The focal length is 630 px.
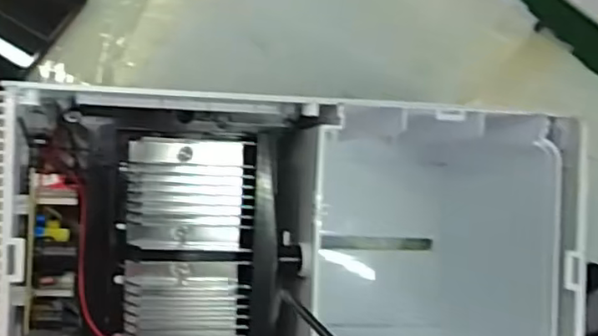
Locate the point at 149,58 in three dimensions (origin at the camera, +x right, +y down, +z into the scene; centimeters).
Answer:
(-12.0, -8.8, 49.2)

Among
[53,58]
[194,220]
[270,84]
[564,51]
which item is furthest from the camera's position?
[564,51]

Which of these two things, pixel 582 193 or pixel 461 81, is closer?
pixel 582 193

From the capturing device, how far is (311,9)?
53.3 centimetres

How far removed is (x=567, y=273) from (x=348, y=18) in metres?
0.259

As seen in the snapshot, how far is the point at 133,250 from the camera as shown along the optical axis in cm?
38.0

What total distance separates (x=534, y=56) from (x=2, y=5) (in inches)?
17.59

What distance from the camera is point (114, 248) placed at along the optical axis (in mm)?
376

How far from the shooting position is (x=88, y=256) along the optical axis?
37.4cm

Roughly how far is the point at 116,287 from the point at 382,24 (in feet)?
1.039

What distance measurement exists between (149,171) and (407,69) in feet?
0.869

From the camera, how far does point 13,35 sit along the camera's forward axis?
0.462 meters

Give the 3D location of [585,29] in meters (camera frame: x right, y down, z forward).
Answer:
(0.273, -0.135, 0.665)

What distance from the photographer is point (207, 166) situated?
39.2 centimetres

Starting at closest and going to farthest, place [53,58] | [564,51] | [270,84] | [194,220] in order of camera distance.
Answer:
1. [194,220]
2. [53,58]
3. [270,84]
4. [564,51]

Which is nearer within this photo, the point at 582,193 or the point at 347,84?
the point at 582,193

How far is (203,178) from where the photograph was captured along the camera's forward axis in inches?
15.40

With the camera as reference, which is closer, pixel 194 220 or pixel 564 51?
pixel 194 220

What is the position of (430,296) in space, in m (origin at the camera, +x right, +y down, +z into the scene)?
(0.105, 0.106, 0.541)

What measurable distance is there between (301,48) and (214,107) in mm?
163

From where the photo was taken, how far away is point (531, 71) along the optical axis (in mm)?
587

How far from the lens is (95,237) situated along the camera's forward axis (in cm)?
37.4

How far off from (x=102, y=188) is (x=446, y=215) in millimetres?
287
